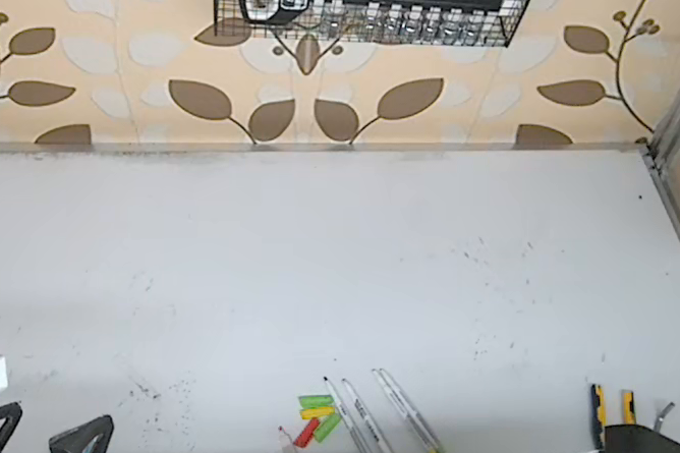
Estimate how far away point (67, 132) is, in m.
1.251
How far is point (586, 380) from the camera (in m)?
0.962
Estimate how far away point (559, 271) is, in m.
1.096
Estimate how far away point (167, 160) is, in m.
1.238
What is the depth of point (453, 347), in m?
0.994
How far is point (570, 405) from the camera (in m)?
0.937
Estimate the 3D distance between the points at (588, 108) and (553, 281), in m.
0.322
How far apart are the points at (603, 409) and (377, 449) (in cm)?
28.7
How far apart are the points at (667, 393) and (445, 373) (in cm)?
27.7
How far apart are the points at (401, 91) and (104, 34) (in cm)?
46.7
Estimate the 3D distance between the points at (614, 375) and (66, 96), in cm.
90.0
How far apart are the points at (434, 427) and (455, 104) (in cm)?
54.0
